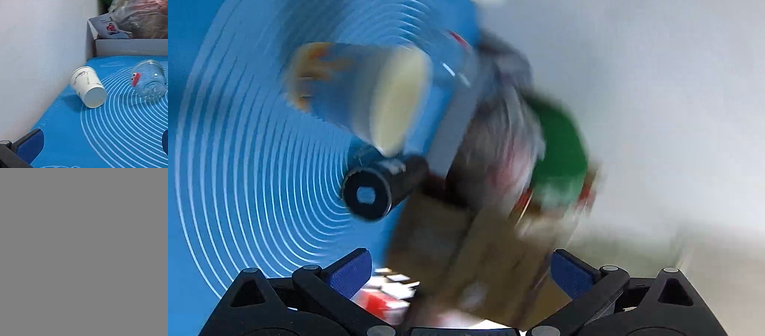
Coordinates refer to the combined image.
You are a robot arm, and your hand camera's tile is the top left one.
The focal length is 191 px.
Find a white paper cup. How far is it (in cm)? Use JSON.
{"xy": [89, 87], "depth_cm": 37.7}
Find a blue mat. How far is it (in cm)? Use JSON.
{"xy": [128, 138], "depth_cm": 30.3}
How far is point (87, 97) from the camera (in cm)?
38.1
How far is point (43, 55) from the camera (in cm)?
42.7
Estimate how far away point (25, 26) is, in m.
0.352
